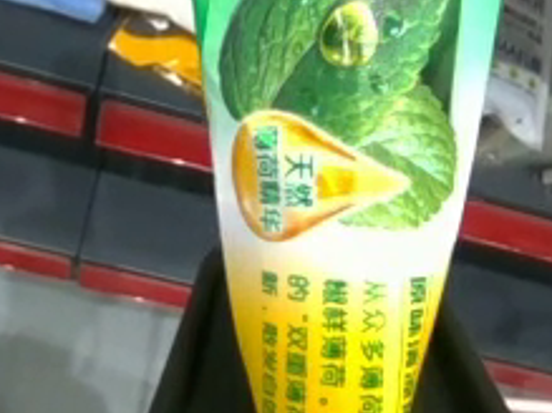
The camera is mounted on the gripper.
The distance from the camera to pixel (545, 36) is 0.685m.
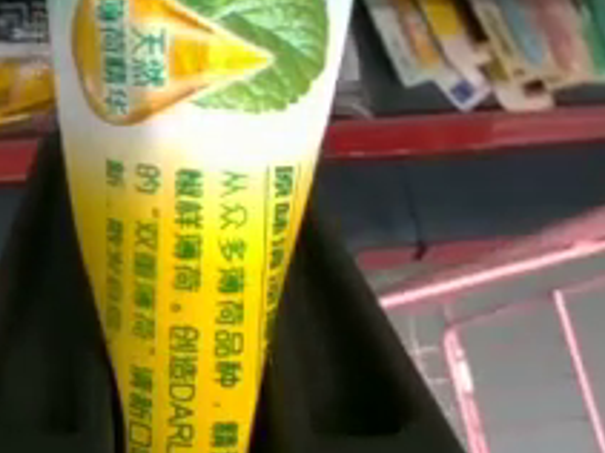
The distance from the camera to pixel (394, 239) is 1.353m.
